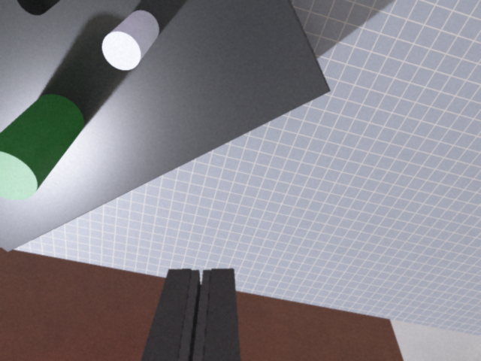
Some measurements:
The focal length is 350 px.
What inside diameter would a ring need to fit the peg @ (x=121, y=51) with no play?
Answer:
~1.1 centimetres
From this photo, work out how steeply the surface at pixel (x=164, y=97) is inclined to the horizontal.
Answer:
~0°
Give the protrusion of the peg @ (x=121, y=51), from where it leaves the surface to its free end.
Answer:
~2.6 centimetres
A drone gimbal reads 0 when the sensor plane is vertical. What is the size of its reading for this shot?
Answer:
~52°
